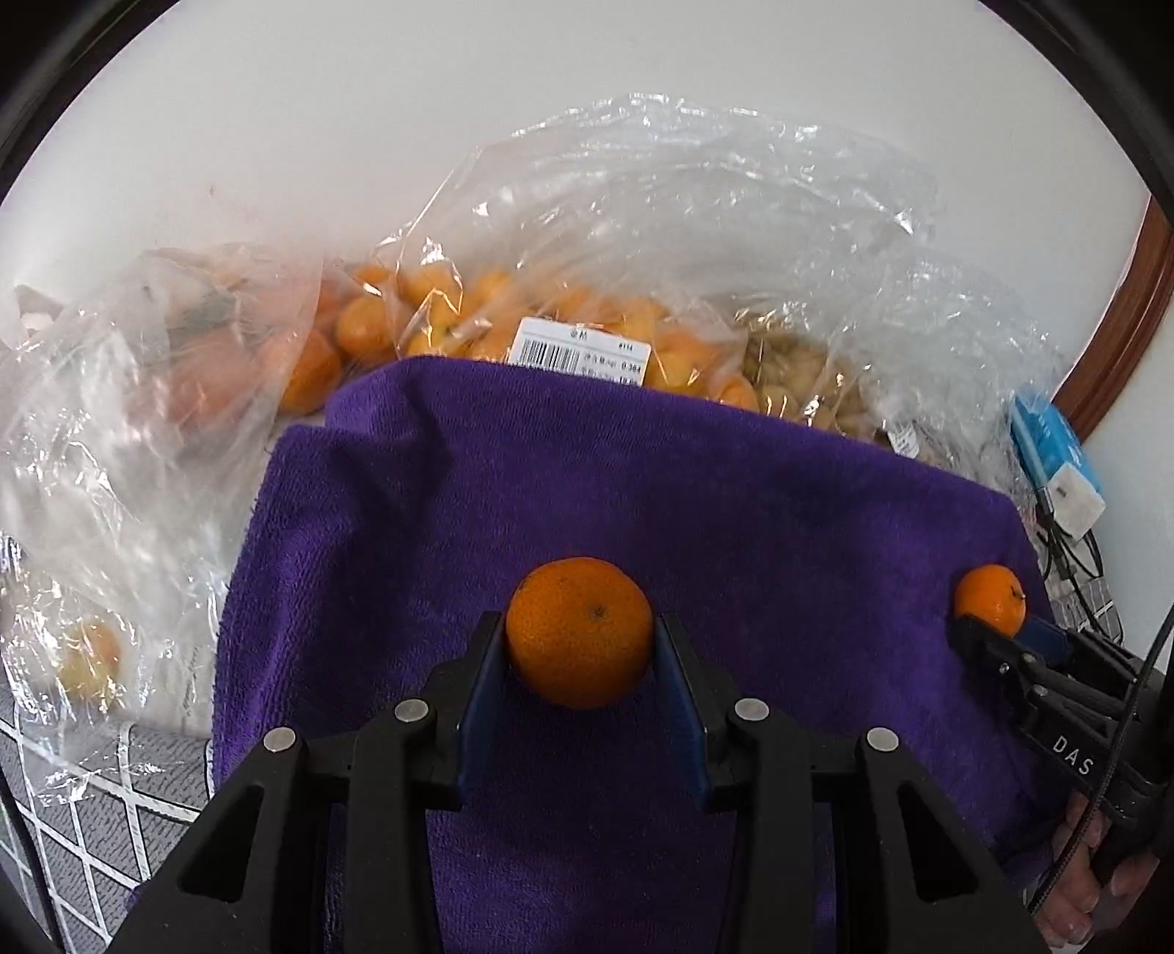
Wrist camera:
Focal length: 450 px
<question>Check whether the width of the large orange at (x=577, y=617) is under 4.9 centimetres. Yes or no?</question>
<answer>yes</answer>
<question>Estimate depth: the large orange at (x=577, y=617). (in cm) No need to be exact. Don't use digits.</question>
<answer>ten centimetres</answer>
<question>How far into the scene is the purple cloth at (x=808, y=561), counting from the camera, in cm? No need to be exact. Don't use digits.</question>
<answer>seventeen centimetres</answer>
